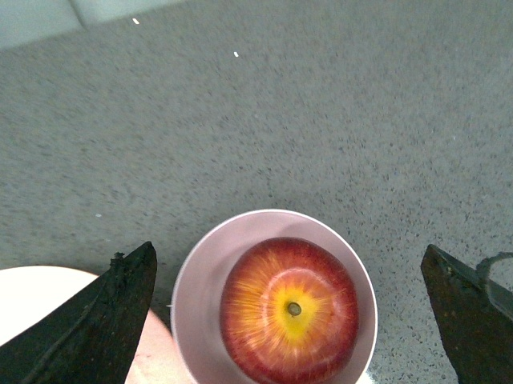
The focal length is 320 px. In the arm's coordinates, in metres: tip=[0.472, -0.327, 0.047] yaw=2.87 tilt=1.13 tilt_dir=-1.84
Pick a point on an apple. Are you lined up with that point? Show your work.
Apple: at (289, 319)
Spot straight below the gripper: (275, 312)
Offset right in the picture ≈ 0.007 m
Offset up in the picture ≈ -0.003 m
Picture right, in the arm's axes = (cos(yaw), sin(yaw)) = (cos(2.87), sin(2.87)) = (-0.963, 0.268)
Picture up, in the arm's axes = (-sin(yaw), cos(yaw)) = (-0.268, -0.963)
Move = offset right × picture right + offset up × picture up = 0.007 × (-0.963, 0.268) + (-0.003) × (-0.268, -0.963) = (-0.006, 0.005) m
Goal = tip + move = (0.472, -0.327) + (-0.006, 0.005) = (0.466, -0.322) m
Length of the move = √((-0.006)² + 0.005²) = 0.008 m
Lined up (within 0.02 m)? 0.008 < 0.02, so yes
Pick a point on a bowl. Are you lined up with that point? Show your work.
Bowl: at (212, 258)
Spot straight below the gripper: (275, 312)
Offset right in the picture ≈ -0.038 m
Offset up in the picture ≈ 0.044 m
Picture right, in the arm's axes = (cos(yaw), sin(yaw)) = (cos(2.87), sin(2.87)) = (-0.963, 0.268)
Picture up, in the arm's axes = (-sin(yaw), cos(yaw)) = (-0.268, -0.963)
Move = offset right × picture right + offset up × picture up = -0.038 × (-0.963, 0.268) + 0.044 × (-0.268, -0.963) = (0.025, -0.053) m
Goal = tip + move = (0.472, -0.327) + (0.025, -0.053) = (0.497, -0.380) m
Length of the move = √(0.025² + (-0.053)²) = 0.059 m
Lined up (within 0.02 m)? 0.059 ≥ 0.02, so no
